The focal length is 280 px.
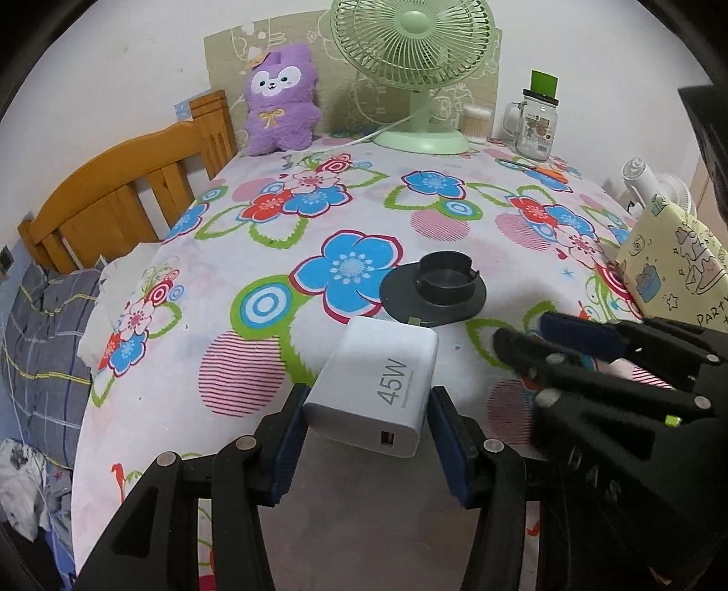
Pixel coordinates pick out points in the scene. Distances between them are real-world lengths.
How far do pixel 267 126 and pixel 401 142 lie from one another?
22.6 cm

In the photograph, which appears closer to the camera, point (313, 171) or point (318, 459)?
point (318, 459)

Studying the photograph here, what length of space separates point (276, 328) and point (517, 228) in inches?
9.29

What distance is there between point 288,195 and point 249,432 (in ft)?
0.837

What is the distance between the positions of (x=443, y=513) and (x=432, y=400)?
0.057 meters

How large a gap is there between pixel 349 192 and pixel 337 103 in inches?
12.95

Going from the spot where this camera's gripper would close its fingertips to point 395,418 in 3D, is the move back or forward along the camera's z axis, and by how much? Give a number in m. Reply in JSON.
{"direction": "back", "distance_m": 0.036}

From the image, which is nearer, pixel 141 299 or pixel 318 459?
pixel 318 459

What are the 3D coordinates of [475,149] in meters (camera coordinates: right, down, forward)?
(0.192, -0.299, 0.406)

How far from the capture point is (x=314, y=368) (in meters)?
0.151

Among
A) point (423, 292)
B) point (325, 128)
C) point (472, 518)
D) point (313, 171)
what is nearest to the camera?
point (472, 518)

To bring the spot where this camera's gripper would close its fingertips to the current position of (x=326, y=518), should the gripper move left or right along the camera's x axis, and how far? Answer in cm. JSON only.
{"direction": "left", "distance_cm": 1.8}

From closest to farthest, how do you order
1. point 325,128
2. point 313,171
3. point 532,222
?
point 532,222
point 313,171
point 325,128

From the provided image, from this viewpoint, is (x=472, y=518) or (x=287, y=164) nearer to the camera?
(x=472, y=518)

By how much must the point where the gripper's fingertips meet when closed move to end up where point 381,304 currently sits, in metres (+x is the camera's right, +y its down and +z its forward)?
(0.009, -0.043, 0.048)

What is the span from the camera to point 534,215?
10.17 inches

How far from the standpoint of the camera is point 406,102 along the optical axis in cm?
44.0

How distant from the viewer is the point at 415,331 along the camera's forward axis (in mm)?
126

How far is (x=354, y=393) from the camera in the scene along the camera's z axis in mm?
102

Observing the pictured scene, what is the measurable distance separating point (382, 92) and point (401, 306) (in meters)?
0.504

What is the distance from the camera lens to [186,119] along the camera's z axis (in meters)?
0.370

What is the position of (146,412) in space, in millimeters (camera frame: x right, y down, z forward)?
(-140, 60, 129)

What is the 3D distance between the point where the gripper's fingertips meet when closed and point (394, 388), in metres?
0.030

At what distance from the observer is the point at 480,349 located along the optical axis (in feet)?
0.509

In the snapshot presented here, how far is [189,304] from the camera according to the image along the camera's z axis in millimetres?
185

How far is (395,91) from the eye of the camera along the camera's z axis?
1.380ft

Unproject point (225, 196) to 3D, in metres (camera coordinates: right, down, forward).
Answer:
(-0.183, -0.157, 0.305)
